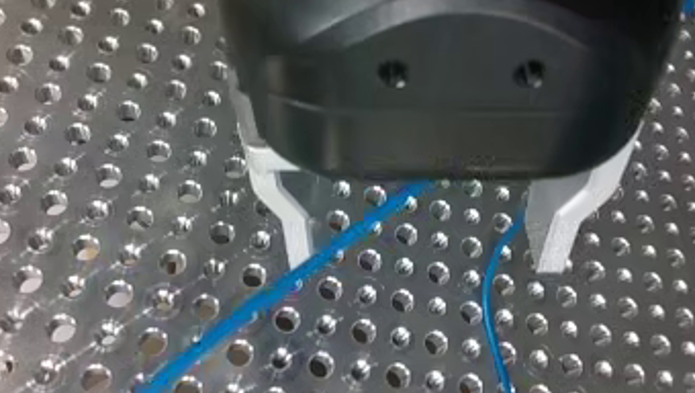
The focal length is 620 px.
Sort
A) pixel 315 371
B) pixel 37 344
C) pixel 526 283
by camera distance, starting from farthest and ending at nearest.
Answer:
1. pixel 526 283
2. pixel 315 371
3. pixel 37 344

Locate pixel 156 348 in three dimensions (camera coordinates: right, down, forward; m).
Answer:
(-0.063, 0.050, 0.207)

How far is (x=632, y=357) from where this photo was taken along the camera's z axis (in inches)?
9.71

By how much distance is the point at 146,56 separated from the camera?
10.16 inches

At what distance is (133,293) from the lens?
21.3cm

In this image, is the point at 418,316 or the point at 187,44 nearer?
the point at 418,316

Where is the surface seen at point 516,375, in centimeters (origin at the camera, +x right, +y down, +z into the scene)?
(6.4, 6.8, 23.1)

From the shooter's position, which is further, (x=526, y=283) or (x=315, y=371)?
(x=526, y=283)

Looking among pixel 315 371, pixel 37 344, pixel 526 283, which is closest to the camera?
pixel 37 344

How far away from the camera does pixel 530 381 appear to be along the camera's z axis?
0.232 metres

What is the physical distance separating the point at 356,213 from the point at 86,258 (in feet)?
0.321

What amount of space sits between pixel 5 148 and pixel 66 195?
0.027 meters

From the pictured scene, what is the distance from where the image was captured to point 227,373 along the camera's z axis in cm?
20.8

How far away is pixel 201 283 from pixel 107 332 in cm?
3.3

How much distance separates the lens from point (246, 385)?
20.8cm

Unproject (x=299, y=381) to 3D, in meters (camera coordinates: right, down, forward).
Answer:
(-0.017, 0.064, 0.213)

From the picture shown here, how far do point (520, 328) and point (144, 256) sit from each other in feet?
0.471

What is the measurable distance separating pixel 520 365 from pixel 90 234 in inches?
6.43

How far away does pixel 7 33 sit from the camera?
0.245 metres

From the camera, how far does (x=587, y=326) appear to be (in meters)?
0.248

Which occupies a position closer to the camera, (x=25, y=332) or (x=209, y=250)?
(x=25, y=332)

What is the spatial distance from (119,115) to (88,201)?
0.038 m

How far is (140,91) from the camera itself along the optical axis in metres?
0.247
